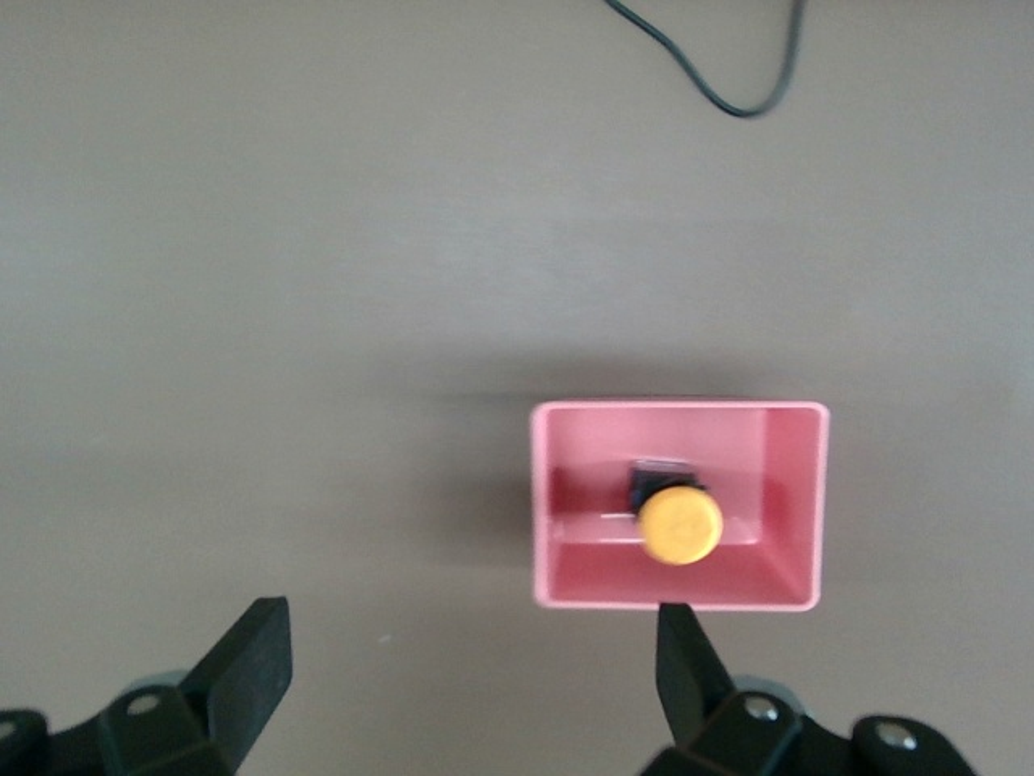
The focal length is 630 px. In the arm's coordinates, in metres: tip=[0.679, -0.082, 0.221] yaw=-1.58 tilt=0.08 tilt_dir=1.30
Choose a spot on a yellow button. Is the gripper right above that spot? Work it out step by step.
Yellow button: pixel (680, 518)
Spot straight below the gripper: (527, 452)
Gap right in the picture ~ 0.079 m
Gap up in the picture ~ -0.016 m
Picture right, in the arm's axes = (cos(yaw), sin(yaw)) = (cos(-1.58), sin(-1.58)) = (-0.009, -1.000)
Picture up, in the arm's axes = (-sin(yaw), cos(yaw)) = (1.000, -0.009)
Move = gap right * picture right + gap up * picture up = 0.079 * (-0.009, -1.000) + (-0.016) * (1.000, -0.009) = (-0.017, -0.079) m
Goal = tip + move = (0.679, -0.082) + (-0.017, -0.079) = (0.662, -0.161) m
Length of the move = sqrt((-0.017)**2 + (-0.079)**2) = 0.081 m
Lined up (within 0.02 m)? 0.081 >= 0.02, so no
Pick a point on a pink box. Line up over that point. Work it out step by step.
Pink box: pixel (755, 453)
Spot straight below the gripper: (527, 452)
Gap right in the picture ~ 0.138 m
Gap up in the picture ~ -0.001 m
Picture right, in the arm's axes = (cos(yaw), sin(yaw)) = (cos(-1.58), sin(-1.58)) = (-0.009, -1.000)
Picture up, in the arm's axes = (-sin(yaw), cos(yaw)) = (1.000, -0.009)
Move = gap right * picture right + gap up * picture up = 0.138 * (-0.009, -1.000) + (-0.001) * (1.000, -0.009) = (-0.002, -0.138) m
Goal = tip + move = (0.679, -0.082) + (-0.002, -0.138) = (0.677, -0.220) m
Length of the move = sqrt((-0.002)**2 + (-0.138)**2) = 0.138 m
Lined up before moving (within 0.02 m)? 0.138 >= 0.02, so no
